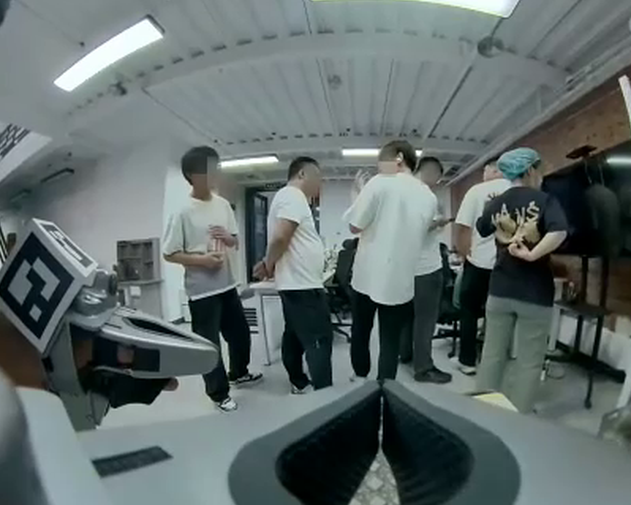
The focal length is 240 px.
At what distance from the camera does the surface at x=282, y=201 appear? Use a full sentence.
The camera's distance to the surface at x=282, y=201 comes out to 1.35 metres.

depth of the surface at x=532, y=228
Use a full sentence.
The surface at x=532, y=228 lies at roughly 0.79 metres from the camera.

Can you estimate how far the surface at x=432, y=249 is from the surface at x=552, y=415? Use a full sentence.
Going straight from the surface at x=552, y=415 to the surface at x=432, y=249 covers 1.33 metres.

